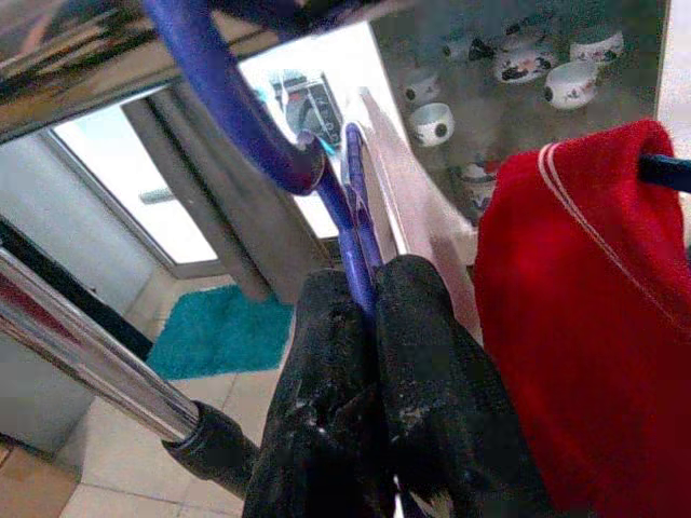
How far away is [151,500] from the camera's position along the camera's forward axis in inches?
39.45

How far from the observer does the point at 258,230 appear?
104.8 centimetres

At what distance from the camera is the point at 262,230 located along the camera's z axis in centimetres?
104.7

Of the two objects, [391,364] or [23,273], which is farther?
[23,273]

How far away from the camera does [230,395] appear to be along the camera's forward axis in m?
1.12

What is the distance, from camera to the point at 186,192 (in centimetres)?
98.4

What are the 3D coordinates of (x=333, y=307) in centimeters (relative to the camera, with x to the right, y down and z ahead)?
(-0.3, 0.9, 7.3)

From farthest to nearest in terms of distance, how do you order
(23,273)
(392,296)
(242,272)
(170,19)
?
(242,272) > (23,273) > (392,296) > (170,19)

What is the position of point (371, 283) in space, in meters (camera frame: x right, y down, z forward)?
(0.004, 0.005, 0.079)

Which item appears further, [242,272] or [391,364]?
[242,272]

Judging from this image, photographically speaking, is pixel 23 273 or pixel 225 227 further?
pixel 225 227

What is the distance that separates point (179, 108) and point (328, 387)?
890 mm

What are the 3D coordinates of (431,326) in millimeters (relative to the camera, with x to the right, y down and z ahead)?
(12, 11, 66)

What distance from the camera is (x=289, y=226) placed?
42.21 inches

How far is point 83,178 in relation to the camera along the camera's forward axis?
1.33 metres

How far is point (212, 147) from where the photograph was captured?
0.89 metres

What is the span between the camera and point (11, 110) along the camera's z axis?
0.358ft

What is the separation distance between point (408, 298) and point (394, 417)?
0.02m

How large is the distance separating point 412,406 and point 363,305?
20mm

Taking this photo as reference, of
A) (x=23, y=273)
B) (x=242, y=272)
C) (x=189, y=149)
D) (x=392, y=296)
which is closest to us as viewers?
(x=392, y=296)

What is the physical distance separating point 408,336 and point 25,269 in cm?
17.1

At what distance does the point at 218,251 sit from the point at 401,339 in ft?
3.68

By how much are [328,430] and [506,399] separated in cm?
2.6
